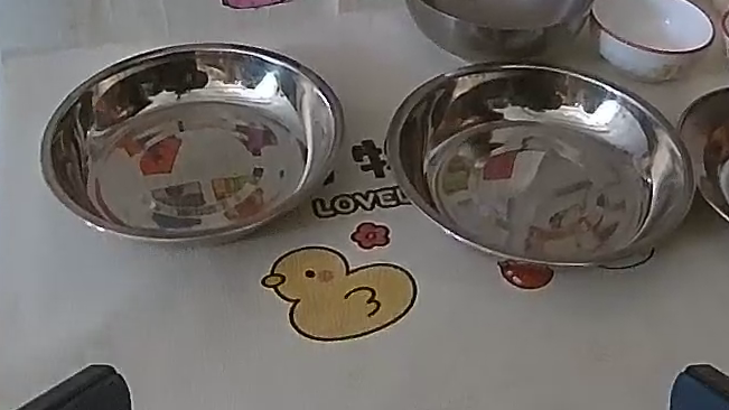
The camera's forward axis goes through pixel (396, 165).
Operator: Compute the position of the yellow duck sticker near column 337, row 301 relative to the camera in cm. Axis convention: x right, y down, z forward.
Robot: -2.9, 6.1, 39.4
